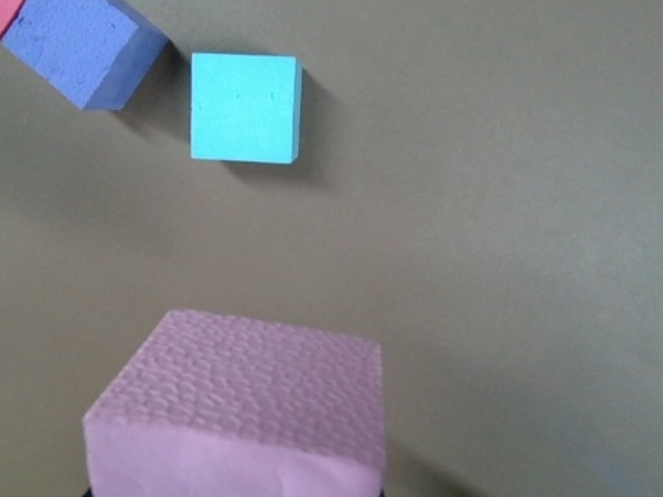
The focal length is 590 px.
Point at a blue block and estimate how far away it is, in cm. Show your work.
Pixel: (247, 96)
Opposite edges: (192, 106), (299, 110)
Apparent size = √((299 − 192)² + (110 − 106)²) = 107 px
True size ≈ 6.1 cm
Depth = focal length × true size / apparent size = 590 × 6.1 / 107 = 33.6 cm
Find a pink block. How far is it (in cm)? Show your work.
Pixel: (237, 432)
Opposite edges: (111, 386), (381, 476)
Apparent size = √((381 − 111)² + (476 − 386)²) = 285 px
True size ≈ 5.7 cm
Depth = focal length × true size / apparent size = 590 × 5.7 / 285 = 11.8 cm
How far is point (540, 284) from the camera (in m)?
0.41
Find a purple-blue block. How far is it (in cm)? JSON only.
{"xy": [73, 32], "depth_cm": 33.4}
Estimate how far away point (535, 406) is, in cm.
42.9
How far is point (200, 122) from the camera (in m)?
0.34
